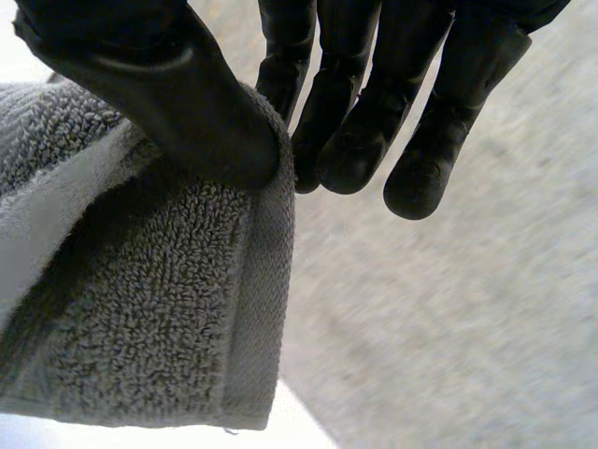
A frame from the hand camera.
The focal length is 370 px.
Please identify which of point <576, 202> and point <376, 366> is nearest the camera.
[A] point <376, 366>
[B] point <576, 202>
B

Give the depth of point <572, 396> relative to the camera.
[A] 18 cm
[B] 10 cm
[C] 31 cm
[D] 55 cm
D

What depth does the camera see point <563, 304> at?
[A] 35 cm
[B] 56 cm
B

What depth does the camera see point <346, 296> at?
[A] 67 cm
[B] 47 cm
A

what depth is point <585, 264> at
[A] 55 cm
[B] 95 cm
[C] 164 cm
A

I want to know how far point <576, 256> is from the camera.
[A] 9 cm
[B] 16 cm
[C] 30 cm
[D] 56 cm
D

Estimate how far point <572, 396> lies from point <576, 256> in the physical scene.
[A] 21 cm
[B] 39 cm
A

